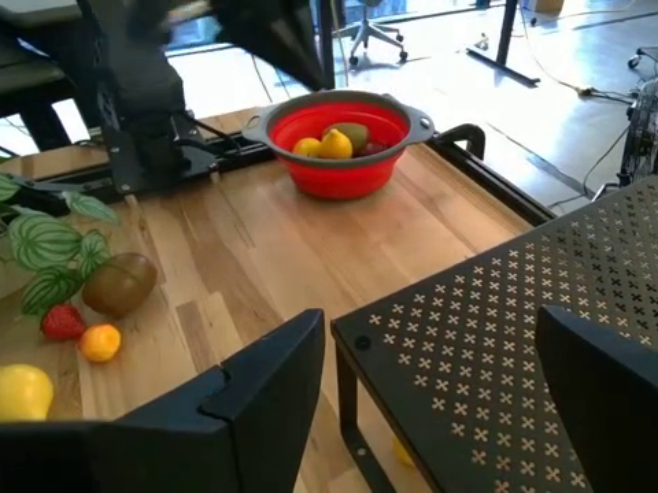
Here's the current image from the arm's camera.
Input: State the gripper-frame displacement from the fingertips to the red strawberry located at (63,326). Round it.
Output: 32 cm to the left, 16 cm down, 26 cm forward
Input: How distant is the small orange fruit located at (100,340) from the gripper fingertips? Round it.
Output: about 39 cm
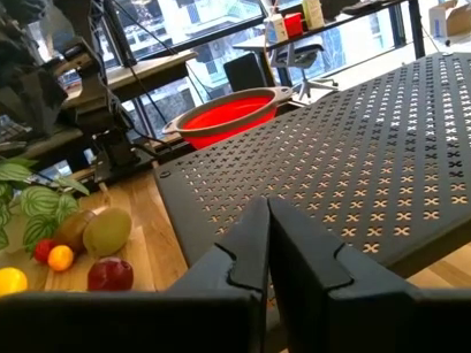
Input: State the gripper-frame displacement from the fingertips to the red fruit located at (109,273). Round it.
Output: 15 cm to the left, 21 cm down, 23 cm forward
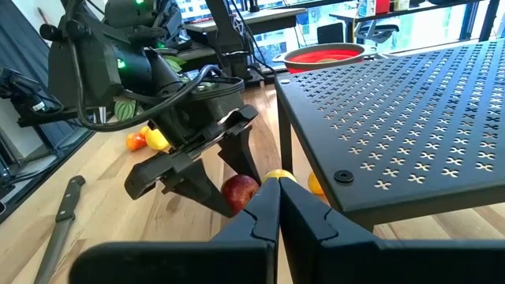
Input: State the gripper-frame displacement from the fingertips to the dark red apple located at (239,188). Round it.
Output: 3 cm to the left, 9 cm down, 16 cm forward
